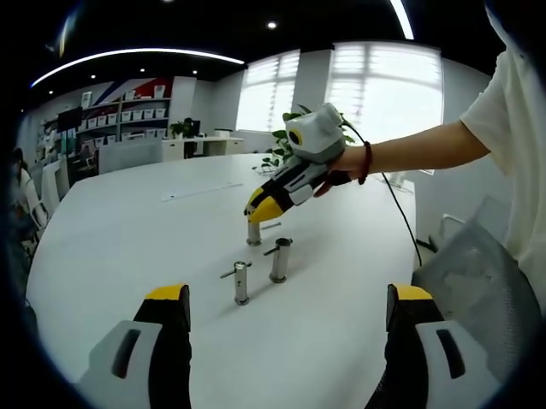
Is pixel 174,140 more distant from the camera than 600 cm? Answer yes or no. no
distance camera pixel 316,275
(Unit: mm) 259 mm
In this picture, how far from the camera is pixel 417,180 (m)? 1.670 m
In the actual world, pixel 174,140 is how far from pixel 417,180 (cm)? 351.6 cm
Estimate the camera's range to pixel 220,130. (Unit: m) 3.654 m
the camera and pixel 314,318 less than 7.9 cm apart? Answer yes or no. no
